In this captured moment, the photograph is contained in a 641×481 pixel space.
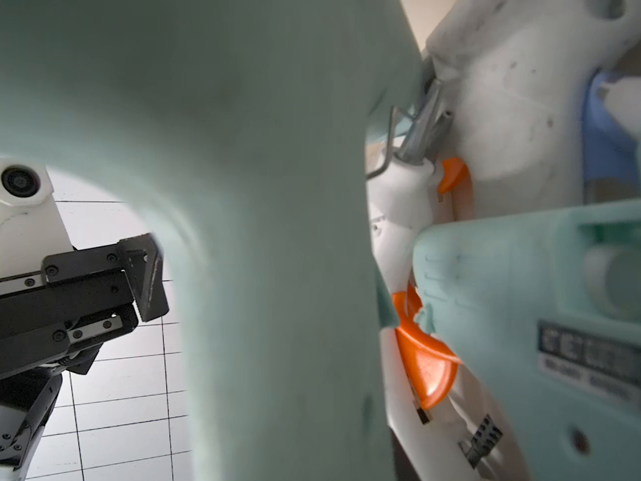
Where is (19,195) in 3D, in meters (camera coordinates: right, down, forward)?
(-0.192, -0.026, 0.215)

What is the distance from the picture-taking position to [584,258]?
0.062 meters

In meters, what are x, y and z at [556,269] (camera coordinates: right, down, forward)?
(0.046, 0.005, 0.065)

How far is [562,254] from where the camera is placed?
0.064 metres

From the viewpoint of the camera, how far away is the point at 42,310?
0.727 ft

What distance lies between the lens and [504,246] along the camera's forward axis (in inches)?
2.98

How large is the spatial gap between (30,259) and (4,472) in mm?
244

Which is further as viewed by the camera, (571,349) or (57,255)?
(57,255)

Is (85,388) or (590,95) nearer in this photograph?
(590,95)

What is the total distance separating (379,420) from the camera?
0.063 m

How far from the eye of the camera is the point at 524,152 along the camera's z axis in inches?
3.69

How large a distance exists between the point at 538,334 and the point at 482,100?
6.7 cm

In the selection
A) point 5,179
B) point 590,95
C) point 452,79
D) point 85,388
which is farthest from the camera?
point 85,388

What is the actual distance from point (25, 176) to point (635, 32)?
11.59 inches

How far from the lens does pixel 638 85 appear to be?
0.241ft

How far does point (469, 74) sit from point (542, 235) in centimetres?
5.8

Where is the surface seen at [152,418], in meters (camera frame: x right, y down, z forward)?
(-0.353, 0.349, 0.698)

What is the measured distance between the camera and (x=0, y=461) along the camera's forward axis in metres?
0.309

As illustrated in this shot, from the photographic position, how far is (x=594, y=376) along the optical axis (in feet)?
0.198

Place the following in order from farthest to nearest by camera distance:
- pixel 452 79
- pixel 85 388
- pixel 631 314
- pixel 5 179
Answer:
1. pixel 85 388
2. pixel 5 179
3. pixel 452 79
4. pixel 631 314

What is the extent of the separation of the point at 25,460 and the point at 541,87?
49.1 centimetres

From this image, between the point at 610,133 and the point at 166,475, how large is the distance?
912 millimetres

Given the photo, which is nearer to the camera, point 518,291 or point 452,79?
point 518,291
